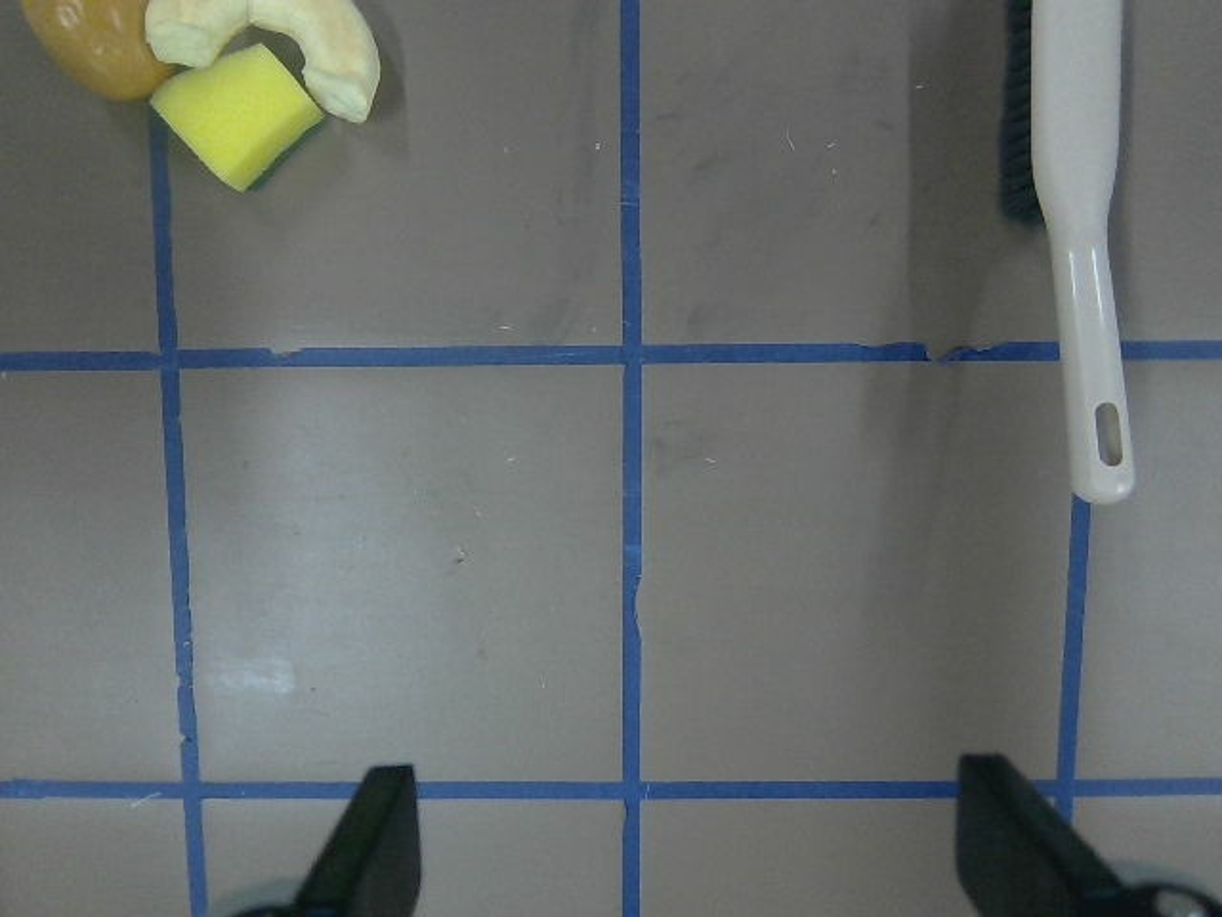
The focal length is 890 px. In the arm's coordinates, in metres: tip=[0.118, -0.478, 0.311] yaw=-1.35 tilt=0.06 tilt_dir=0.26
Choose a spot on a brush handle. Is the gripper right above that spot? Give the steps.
Brush handle: at (1075, 33)
Spot straight below the gripper: (644, 546)
Gap right in the image: about 0.197 m
Gap up in the image: about 0.235 m
Image right, in the arm's axes = (cos(yaw), sin(yaw)) = (cos(-1.35), sin(-1.35)) = (0.219, -0.976)
Image up, in the arm's axes = (-sin(yaw), cos(yaw)) = (0.976, 0.219)
Move = gap right * image right + gap up * image up = 0.197 * (0.219, -0.976) + 0.235 * (0.976, 0.219) = (0.273, -0.141) m
Goal = tip + move = (0.118, -0.478) + (0.273, -0.141) = (0.391, -0.619) m
Distance to move = sqrt(0.273^2 + (-0.141)^2) = 0.307 m
Lined up (within 0.02 m)? 0.307 >= 0.02, so no
